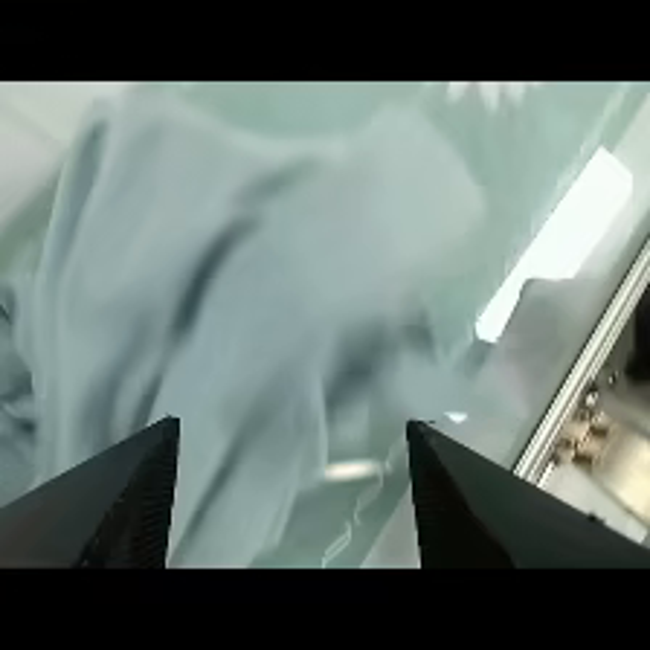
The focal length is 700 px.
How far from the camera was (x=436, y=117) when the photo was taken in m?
0.432

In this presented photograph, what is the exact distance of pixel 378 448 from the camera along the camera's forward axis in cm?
40.0

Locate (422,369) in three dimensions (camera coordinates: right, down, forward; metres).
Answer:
(0.071, 0.020, 0.414)

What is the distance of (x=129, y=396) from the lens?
355mm

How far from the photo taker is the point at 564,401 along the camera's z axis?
439 mm

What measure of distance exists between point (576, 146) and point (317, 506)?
0.964ft

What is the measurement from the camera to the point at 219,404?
0.371 meters

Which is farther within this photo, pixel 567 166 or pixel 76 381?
pixel 567 166

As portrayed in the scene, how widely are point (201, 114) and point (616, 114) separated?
292mm

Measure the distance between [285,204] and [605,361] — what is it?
0.760ft

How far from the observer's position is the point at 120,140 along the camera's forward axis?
367mm

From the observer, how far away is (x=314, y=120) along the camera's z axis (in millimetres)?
403

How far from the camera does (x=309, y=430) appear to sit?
0.387 metres

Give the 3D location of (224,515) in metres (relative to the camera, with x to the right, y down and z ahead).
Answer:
(-0.041, 0.094, 0.367)

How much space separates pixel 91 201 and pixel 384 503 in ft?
0.756

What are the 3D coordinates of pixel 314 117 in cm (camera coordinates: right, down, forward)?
(0.7, -12.7, 40.3)

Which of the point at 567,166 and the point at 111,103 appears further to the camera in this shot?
the point at 567,166

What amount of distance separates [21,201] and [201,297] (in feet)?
0.331

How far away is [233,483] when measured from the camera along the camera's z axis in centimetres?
37.1

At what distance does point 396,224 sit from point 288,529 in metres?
0.187
